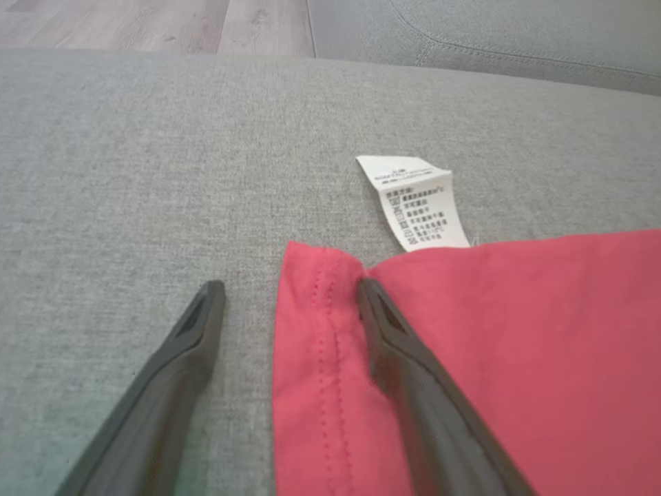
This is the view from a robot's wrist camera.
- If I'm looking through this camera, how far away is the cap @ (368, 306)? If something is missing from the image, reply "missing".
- missing
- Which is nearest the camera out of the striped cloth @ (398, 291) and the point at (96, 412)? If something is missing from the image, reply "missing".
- missing
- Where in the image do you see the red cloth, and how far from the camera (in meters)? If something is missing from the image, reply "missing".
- (502, 358), 0.098 m
